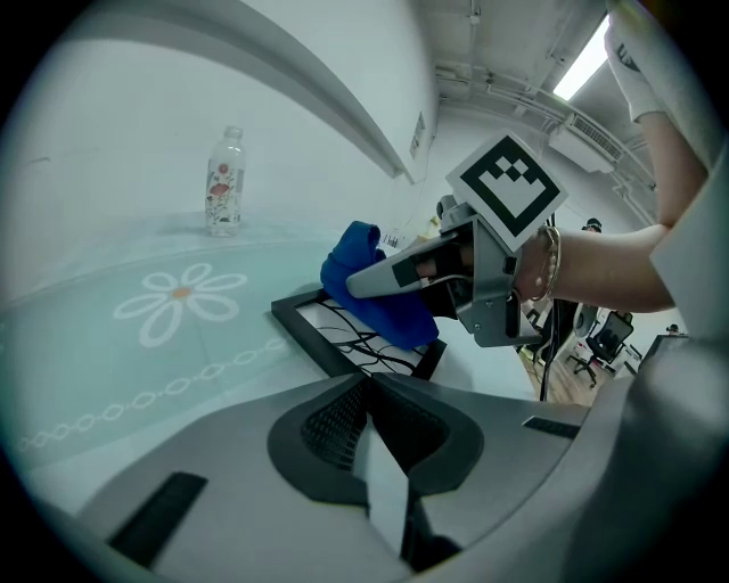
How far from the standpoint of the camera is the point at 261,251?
0.960 feet

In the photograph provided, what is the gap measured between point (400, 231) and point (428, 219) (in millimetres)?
503

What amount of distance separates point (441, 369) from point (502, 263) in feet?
0.387

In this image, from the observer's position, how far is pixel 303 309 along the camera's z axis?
17.0 cm

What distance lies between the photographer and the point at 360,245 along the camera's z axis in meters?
0.159

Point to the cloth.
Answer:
[350, 255]

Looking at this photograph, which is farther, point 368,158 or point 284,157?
point 368,158

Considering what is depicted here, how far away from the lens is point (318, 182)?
38.18 inches

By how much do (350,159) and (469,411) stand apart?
148.9cm

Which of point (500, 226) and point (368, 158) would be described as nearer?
point (500, 226)

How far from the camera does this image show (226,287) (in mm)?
175

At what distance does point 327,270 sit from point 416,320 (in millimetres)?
105

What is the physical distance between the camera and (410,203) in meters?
2.551

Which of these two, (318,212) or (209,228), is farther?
(318,212)

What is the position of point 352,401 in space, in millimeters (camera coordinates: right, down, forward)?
(-6, 62, 85)

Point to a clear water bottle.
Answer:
(223, 182)

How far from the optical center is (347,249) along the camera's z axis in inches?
6.46

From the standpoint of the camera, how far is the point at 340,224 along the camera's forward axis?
1397 millimetres

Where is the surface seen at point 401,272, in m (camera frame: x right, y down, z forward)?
(0.029, -0.013, 0.131)
